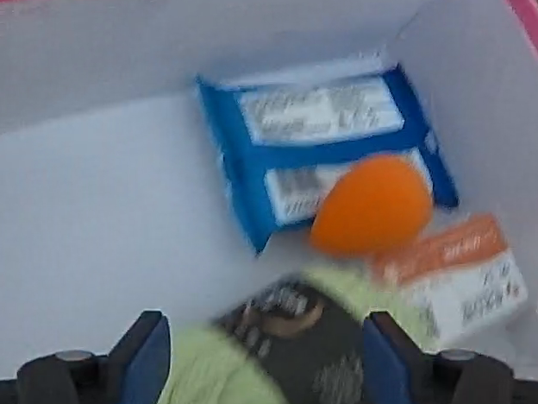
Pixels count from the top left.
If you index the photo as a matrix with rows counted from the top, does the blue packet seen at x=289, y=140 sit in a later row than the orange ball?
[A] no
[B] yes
A
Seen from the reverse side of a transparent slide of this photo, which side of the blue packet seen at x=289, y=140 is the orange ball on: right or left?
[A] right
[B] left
B
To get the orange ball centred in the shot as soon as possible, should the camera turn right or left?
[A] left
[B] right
B
